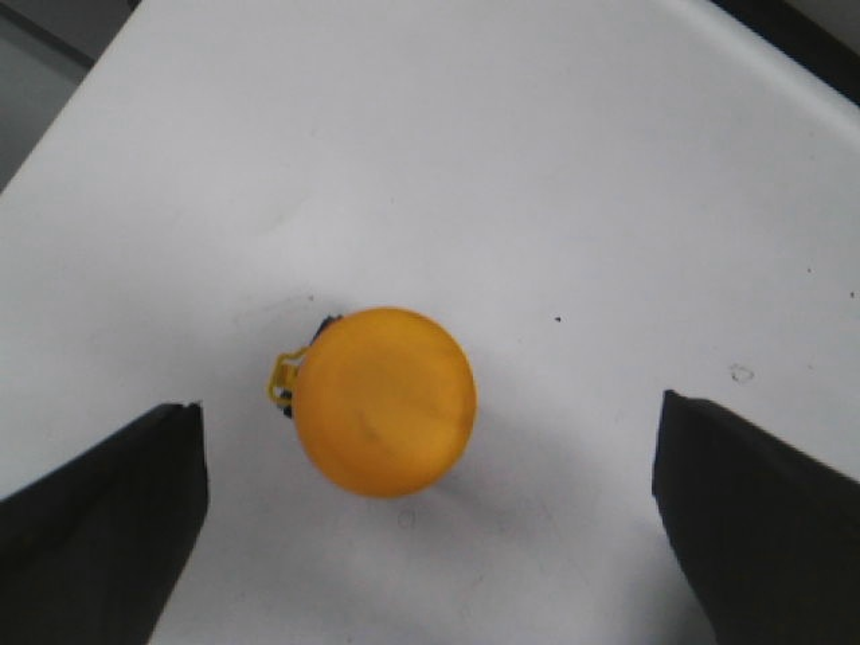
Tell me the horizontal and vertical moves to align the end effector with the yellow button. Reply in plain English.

Getting the TCP in line with the yellow button takes 0.9 centimeters to the left and 0.4 centimeters up.

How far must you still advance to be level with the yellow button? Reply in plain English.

Along the gripper's pointing direction, the yellow button lies ahead of the fingertips by 2.3 centimeters.

